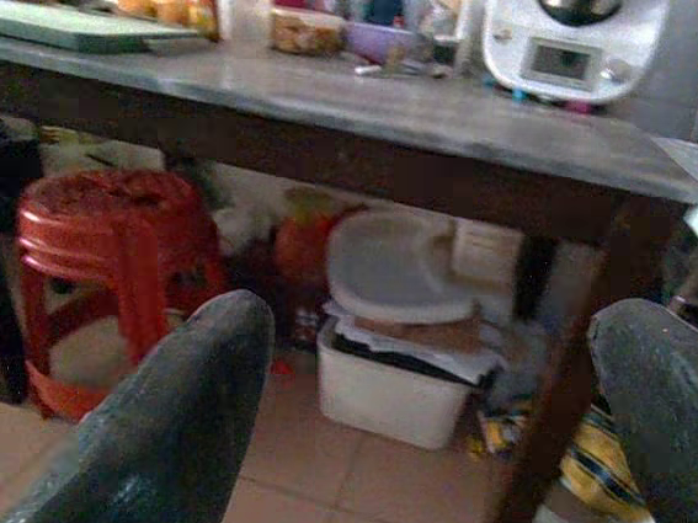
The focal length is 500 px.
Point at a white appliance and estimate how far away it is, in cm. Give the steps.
Position in the image: (595, 62)
Endpoints: (484, 51), (655, 51)
Size in the image = 655 − 484 = 171 px
Physical size ≈ 26.5 cm
Distance = focal length × physical size / size in the image = 500 × 26.5 / 171 = 77.5 cm
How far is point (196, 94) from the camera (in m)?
0.53
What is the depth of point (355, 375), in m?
0.95
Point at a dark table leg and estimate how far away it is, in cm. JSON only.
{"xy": [644, 224], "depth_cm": 51.3}
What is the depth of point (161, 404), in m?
0.06
